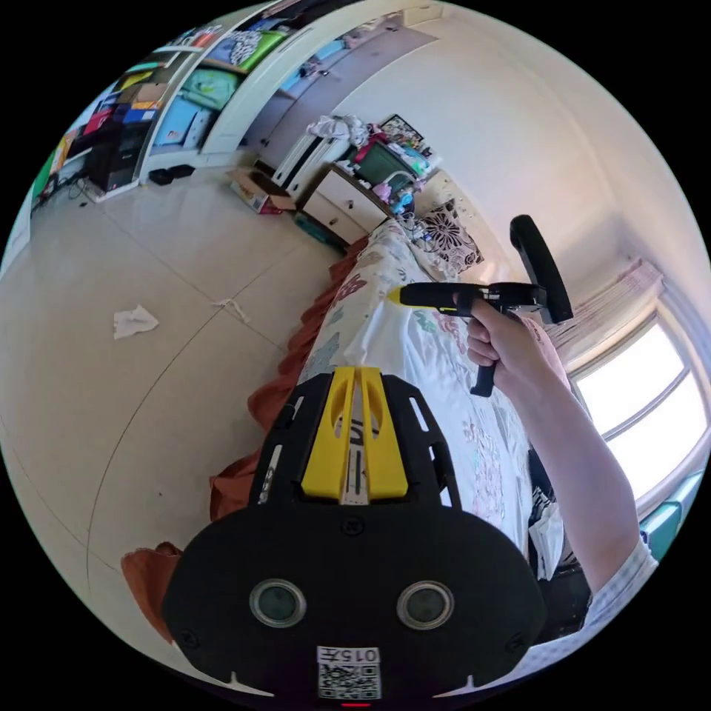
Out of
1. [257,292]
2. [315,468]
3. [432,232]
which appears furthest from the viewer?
[432,232]

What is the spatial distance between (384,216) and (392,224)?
16.8 cm

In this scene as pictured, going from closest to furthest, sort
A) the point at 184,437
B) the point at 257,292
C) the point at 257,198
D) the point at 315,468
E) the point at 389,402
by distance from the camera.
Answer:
1. the point at 315,468
2. the point at 389,402
3. the point at 184,437
4. the point at 257,292
5. the point at 257,198

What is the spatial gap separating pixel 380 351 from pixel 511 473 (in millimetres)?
511

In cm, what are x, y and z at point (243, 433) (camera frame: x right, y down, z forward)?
(-31.2, 19.1, 48.6)

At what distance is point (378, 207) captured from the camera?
1089 millimetres

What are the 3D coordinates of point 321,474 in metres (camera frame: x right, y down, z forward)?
(-0.013, 0.038, 0.064)

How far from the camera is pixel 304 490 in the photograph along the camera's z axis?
6.0cm

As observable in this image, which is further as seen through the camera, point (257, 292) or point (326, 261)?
point (326, 261)

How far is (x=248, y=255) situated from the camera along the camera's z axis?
30.85 inches

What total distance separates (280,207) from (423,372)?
1247mm

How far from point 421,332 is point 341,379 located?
13.47 inches

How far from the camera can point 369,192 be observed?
1.063 metres

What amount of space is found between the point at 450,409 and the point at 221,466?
1.752 feet

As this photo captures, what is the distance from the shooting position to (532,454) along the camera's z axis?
0.714 meters

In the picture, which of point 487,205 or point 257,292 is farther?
point 487,205

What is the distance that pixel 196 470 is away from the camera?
14.27 inches

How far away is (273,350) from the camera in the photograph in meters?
0.672

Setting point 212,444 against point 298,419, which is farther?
point 212,444

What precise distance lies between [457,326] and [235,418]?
2.448 ft

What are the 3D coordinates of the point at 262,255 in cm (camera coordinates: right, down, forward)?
(-46.0, -50.3, 84.4)

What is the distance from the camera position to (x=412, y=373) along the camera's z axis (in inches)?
11.90

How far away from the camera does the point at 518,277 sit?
166.3cm
